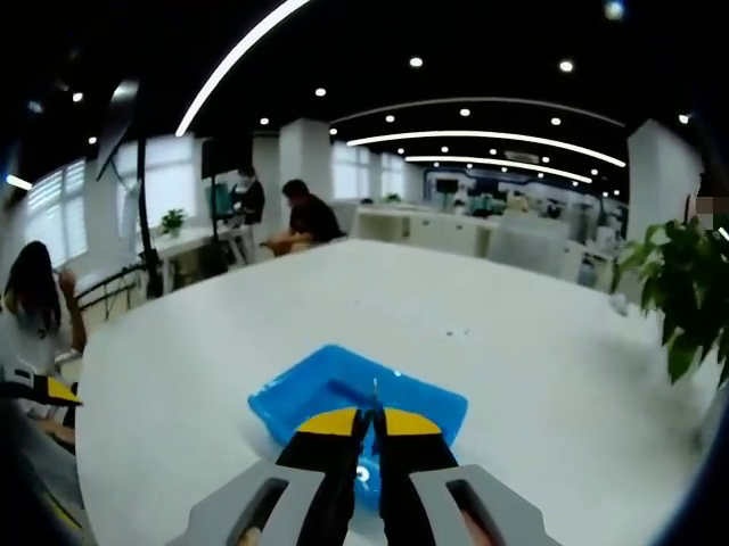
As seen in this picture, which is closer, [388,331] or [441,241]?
[388,331]

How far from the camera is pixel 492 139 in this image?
398.4cm

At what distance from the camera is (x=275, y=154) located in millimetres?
3874

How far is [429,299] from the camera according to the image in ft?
1.75

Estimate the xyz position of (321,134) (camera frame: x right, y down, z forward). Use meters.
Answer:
(-0.821, -2.753, 3.583)

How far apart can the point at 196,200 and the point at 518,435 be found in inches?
175.35

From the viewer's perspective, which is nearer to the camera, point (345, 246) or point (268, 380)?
point (268, 380)

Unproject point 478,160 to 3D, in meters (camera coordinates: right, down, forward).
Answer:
(2.469, -2.863, 4.390)

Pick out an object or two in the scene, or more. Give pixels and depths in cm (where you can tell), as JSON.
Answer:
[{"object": "container", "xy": [341, 398], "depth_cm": 26.4}, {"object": "potted plant", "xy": [684, 284]}]

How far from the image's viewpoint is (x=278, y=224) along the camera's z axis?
430.8 centimetres

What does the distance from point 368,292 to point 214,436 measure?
0.44 metres

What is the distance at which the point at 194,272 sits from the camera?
207.5 centimetres

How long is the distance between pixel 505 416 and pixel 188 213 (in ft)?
14.38

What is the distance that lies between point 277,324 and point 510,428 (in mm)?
411

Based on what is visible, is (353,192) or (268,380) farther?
(353,192)

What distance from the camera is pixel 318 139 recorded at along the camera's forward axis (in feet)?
11.68

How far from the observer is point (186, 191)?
2852mm

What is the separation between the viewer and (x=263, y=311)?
1.561 ft
